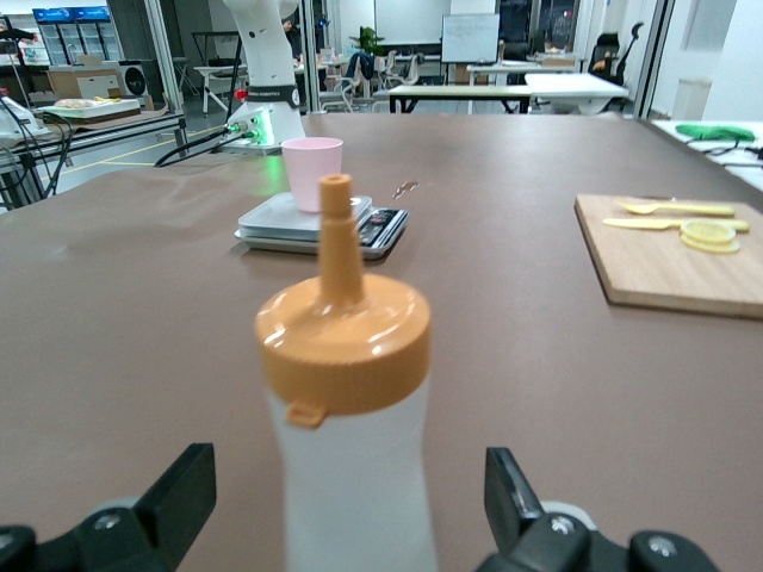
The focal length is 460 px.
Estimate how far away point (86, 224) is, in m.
0.68
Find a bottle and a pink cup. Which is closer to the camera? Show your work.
Bottle: at (342, 336), depth ≈ 12.2 cm
Pink cup: at (311, 157), depth ≈ 54.9 cm
Compare the depths: 12.2 < 54.9
Answer: bottle
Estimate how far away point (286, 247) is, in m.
0.57
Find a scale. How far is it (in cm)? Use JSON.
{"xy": [277, 225], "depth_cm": 55.9}
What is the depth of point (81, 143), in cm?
155.9
